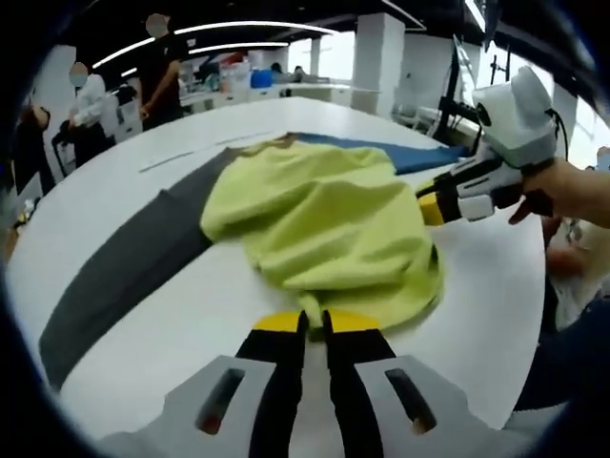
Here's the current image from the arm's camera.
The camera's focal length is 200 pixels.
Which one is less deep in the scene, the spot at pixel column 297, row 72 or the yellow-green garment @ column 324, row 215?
the yellow-green garment @ column 324, row 215
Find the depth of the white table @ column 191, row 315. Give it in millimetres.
110mm
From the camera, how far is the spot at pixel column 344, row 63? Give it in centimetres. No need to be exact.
363cm
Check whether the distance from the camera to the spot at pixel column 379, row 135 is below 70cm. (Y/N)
Y
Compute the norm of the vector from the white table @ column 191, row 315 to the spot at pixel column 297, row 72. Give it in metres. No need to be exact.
4.40m
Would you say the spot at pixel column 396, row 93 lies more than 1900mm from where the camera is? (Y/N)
Y
